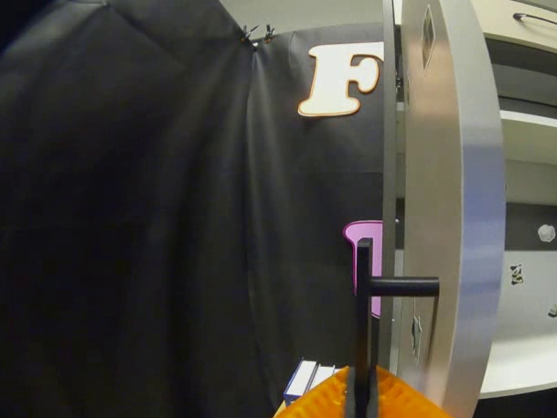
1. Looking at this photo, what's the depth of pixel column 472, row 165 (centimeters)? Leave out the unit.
8.4
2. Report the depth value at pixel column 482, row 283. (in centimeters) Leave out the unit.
8.0
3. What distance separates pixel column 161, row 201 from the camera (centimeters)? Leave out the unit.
52.9
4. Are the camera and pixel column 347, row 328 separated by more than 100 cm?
No
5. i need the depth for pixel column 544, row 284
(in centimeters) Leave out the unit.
42.8
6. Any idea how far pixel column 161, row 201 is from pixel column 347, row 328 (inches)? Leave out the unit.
23.1
